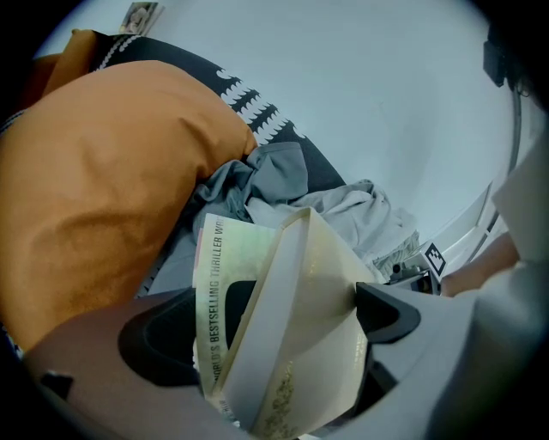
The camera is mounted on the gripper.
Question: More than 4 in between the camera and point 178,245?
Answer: yes

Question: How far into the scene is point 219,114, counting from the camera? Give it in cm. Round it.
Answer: 17 cm

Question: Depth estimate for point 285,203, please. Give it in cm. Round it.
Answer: 31 cm

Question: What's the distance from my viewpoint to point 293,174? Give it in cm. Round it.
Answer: 32 cm

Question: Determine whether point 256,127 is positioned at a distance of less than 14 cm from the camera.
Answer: no

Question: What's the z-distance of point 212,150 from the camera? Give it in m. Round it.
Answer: 0.17 m

